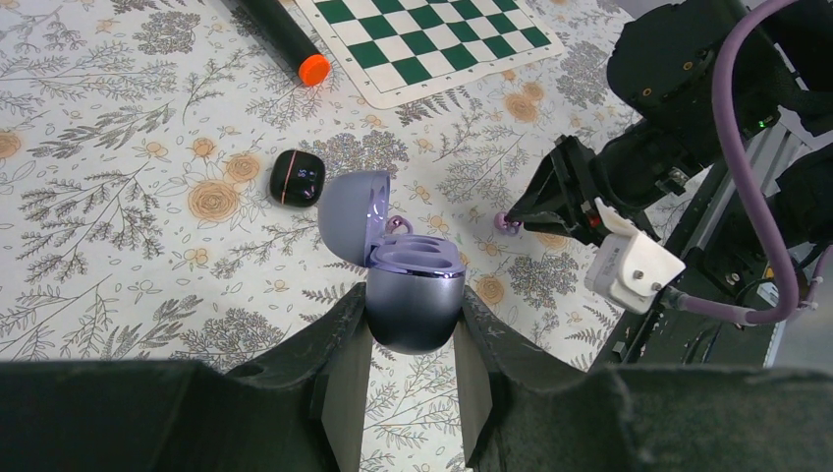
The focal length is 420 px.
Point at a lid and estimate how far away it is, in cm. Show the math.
Location: (357, 192)
Opposite edges: (354, 172), (354, 264)
Apparent size = 264 - 172 = 92 px
Physical size: about 2.4 cm
Distance from the camera = focal length * physical size / apparent size = 420 * 2.4 / 92 = 11.0 cm
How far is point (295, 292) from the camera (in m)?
0.341
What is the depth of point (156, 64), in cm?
39.6
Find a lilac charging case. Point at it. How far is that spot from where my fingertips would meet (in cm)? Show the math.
Where the fingertips would meet: at (412, 293), depth: about 14.9 cm
Lilac charging case: at (412, 261), depth: about 11.3 cm
Ahead = object depth - fingertip depth = 11.3 - 14.9 = -3.6 cm
Right of the fingertips: about 0.0 cm
Down from the fingertips: about -1.3 cm
Total distance = sqrt(ahead^2 + right^2 + down^2) = sqrt((-3.6)^2 + 0.0^2 + (-1.3)^2) = 3.8 cm
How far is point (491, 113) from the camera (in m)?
0.502
